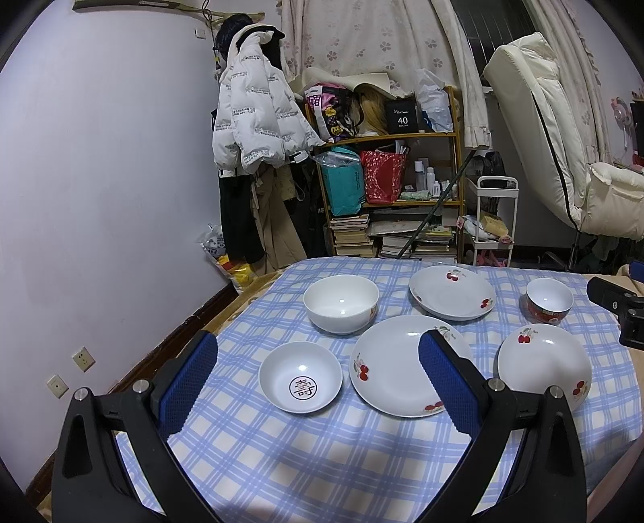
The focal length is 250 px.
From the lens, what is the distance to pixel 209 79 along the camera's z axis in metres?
1.112

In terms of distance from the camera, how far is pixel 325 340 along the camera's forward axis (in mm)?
428

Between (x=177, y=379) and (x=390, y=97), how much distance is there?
1.220m

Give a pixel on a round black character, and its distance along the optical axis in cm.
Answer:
(301, 381), 34.8 cm

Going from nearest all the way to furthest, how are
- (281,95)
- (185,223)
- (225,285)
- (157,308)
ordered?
1. (281,95)
2. (157,308)
3. (185,223)
4. (225,285)

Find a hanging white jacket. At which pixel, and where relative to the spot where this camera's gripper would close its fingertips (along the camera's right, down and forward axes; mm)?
[254, 121], offset (-243, -567, 679)

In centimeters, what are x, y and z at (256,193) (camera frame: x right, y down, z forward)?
(-29.9, -32.9, 113.4)

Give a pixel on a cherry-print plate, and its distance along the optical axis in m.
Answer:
[397, 368], 0.345 m

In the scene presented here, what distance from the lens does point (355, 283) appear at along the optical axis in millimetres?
489

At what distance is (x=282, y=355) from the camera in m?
0.354

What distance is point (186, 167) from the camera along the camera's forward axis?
1117 millimetres

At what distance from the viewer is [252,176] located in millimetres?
1101

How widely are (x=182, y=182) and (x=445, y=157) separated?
139.7cm

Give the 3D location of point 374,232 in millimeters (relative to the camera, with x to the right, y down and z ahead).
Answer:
(284, -152, 1241)

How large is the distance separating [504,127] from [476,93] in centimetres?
35.7

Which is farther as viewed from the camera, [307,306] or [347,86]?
[347,86]

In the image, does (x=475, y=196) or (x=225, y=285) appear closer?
(x=475, y=196)

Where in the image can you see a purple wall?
(101,201)

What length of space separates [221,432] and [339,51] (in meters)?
1.635

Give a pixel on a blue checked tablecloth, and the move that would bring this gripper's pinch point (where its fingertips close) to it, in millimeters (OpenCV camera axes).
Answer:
(306, 455), offset (-15, 211, 116)

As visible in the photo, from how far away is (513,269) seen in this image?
0.496 meters

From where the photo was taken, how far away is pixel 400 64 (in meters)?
0.948

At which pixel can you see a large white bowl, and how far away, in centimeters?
[341, 303], 49.3 centimeters
